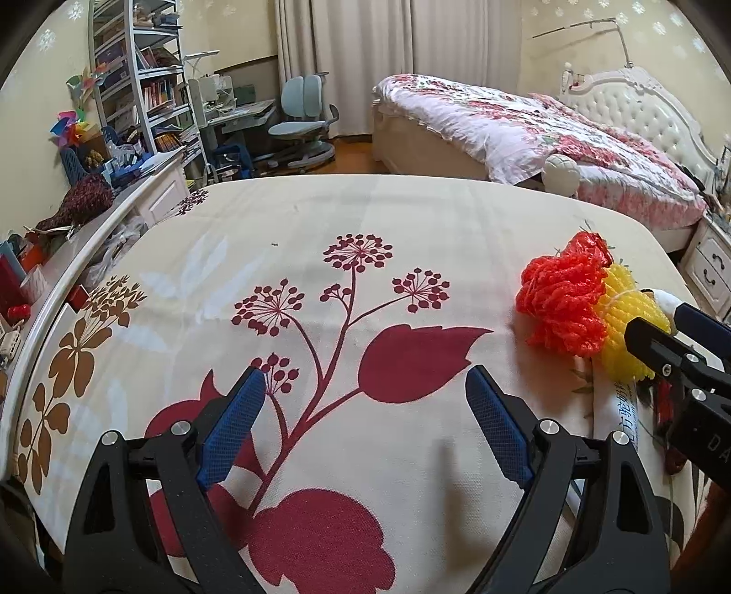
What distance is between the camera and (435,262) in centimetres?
22.2

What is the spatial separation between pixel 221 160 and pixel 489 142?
172.5cm

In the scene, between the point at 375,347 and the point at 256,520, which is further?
the point at 375,347

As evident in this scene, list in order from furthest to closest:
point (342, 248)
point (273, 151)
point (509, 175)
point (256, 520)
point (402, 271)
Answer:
1. point (273, 151)
2. point (509, 175)
3. point (342, 248)
4. point (402, 271)
5. point (256, 520)

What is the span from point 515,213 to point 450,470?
0.273m

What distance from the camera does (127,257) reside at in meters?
0.269

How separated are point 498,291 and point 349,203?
0.186 metres

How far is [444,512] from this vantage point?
100mm

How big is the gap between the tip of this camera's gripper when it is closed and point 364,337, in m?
0.045

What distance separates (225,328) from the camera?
0.183 metres

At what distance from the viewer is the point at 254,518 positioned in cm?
9.8

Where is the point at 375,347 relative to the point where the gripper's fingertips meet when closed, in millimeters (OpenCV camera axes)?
(6, -3, 38)

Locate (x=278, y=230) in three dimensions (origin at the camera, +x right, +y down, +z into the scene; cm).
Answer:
(-8.8, -6.5, 26.9)

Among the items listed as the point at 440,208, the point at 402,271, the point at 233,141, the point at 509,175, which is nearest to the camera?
the point at 402,271

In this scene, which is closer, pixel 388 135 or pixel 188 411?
pixel 188 411

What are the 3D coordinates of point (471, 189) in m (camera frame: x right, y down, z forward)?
(0.131, -0.132, 0.318)

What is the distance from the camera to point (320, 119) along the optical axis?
214.5 centimetres

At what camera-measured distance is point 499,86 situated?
222.5 cm

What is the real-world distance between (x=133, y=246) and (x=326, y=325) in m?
0.325

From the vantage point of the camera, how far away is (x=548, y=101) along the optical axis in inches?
63.23

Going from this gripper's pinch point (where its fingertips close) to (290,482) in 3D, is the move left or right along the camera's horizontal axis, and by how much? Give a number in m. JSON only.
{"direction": "left", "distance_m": 0.037}

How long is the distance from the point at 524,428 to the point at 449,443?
2.54 inches

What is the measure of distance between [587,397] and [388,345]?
136 millimetres

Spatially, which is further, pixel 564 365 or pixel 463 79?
pixel 463 79

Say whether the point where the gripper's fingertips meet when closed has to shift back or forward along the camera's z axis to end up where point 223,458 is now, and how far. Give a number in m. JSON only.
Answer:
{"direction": "back", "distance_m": 0.060}

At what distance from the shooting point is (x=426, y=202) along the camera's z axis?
0.294 m

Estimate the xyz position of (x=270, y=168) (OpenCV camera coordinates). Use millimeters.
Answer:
(-815, -1081, 2134)
